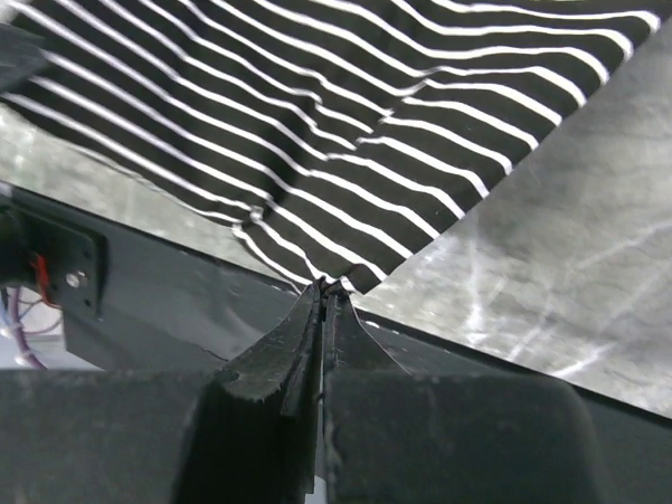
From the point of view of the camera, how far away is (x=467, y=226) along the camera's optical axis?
208mm

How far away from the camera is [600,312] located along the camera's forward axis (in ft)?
0.63

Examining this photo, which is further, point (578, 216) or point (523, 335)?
point (523, 335)

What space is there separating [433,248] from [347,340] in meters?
0.13

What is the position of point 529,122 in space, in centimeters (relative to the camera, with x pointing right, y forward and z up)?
(7.0, 15.7, 4.7)

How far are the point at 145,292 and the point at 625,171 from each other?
299 mm

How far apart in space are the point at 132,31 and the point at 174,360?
0.22m

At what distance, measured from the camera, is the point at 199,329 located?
0.994ft

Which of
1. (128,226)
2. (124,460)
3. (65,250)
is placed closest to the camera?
(124,460)

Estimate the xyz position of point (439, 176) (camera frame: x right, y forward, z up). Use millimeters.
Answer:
(39, 166, 29)

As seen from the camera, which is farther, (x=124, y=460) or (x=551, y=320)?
(x=551, y=320)

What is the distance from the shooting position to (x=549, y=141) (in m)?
0.18

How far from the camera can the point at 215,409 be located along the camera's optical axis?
37 mm

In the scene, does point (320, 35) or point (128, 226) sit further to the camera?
point (128, 226)

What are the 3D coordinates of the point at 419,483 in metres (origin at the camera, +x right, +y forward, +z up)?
(0.006, 0.029, -0.015)

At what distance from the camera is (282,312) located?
269 millimetres

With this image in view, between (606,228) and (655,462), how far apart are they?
108 mm

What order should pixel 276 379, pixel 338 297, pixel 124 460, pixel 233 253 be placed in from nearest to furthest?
pixel 124 460 < pixel 276 379 < pixel 338 297 < pixel 233 253

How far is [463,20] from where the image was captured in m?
0.18

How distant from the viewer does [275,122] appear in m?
0.20

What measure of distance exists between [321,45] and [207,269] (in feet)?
0.52

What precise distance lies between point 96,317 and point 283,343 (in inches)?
12.23

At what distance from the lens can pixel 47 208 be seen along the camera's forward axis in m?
0.35
